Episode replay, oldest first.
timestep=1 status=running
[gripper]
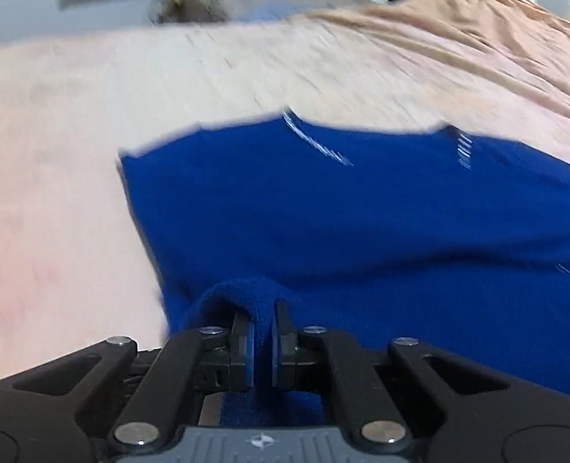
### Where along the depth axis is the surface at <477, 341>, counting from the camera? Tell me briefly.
Its depth is about 0.227 m.

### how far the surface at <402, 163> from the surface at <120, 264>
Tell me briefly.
0.249 m

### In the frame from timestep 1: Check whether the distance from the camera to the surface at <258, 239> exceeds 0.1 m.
Yes

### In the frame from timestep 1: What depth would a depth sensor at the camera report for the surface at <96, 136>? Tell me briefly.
0.354 m, roughly.

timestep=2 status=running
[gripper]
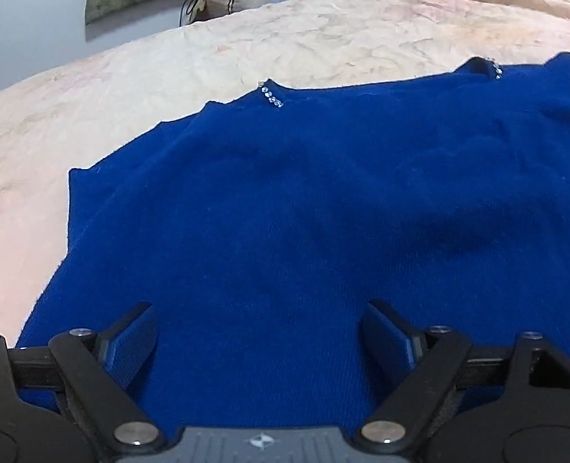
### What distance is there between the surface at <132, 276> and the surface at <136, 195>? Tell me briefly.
~0.051 m

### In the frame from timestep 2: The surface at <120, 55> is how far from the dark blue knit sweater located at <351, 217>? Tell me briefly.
That's roughly 0.502 m.

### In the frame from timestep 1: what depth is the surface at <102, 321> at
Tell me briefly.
0.216 m or so.

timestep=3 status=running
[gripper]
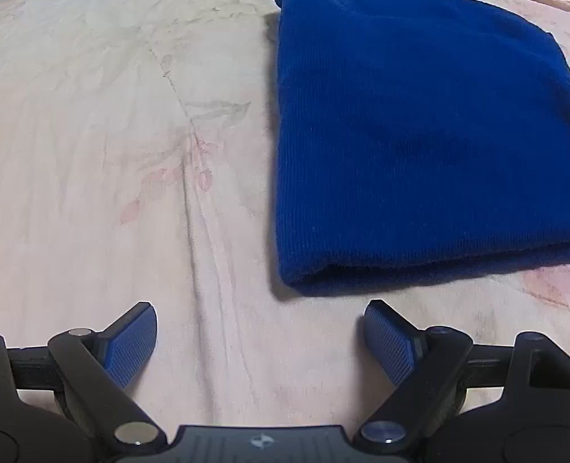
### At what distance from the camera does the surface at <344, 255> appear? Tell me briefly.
I'd say 0.151 m.

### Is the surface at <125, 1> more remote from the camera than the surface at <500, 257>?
Yes

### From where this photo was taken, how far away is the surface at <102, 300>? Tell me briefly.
Its depth is about 0.161 m.

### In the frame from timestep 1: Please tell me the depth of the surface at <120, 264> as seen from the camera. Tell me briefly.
Roughly 0.249 m.

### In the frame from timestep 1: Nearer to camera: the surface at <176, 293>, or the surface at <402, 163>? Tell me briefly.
The closer one is the surface at <176, 293>.

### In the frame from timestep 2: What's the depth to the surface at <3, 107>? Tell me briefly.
0.488 m or so.

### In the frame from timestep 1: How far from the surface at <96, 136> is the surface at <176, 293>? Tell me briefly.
Estimated: 0.206 m.

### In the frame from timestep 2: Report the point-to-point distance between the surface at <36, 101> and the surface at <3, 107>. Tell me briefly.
Best guess: 0.089 m.

